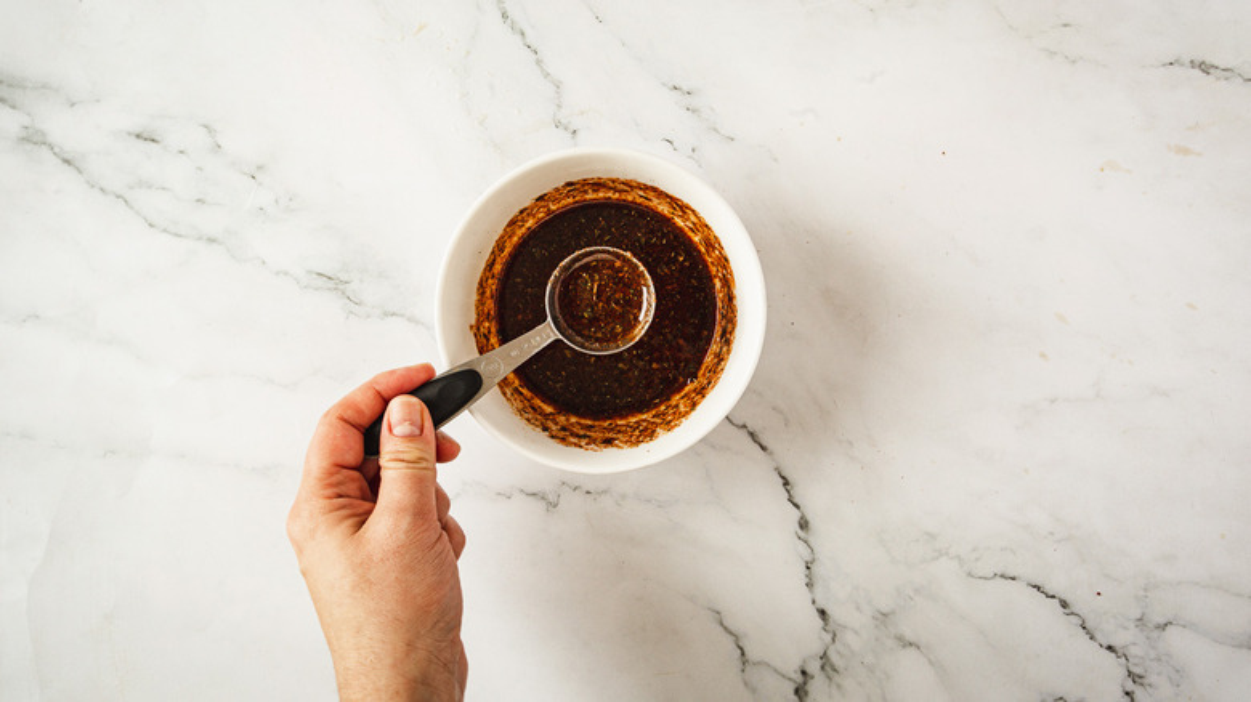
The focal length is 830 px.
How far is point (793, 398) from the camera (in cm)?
40.5
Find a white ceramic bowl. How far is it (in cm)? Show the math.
Position in the image: (517, 199)
Opposite edges: (459, 228), (751, 375)
Span in pixels = √((751 − 459)² + (375 − 228)²) = 327 px
True span ≈ 14.0 cm
Depth = focal length × true span / span in pixels = 830 × 14.0 / 327 = 35.5 cm
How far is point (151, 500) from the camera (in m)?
0.42
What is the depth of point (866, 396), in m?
0.40
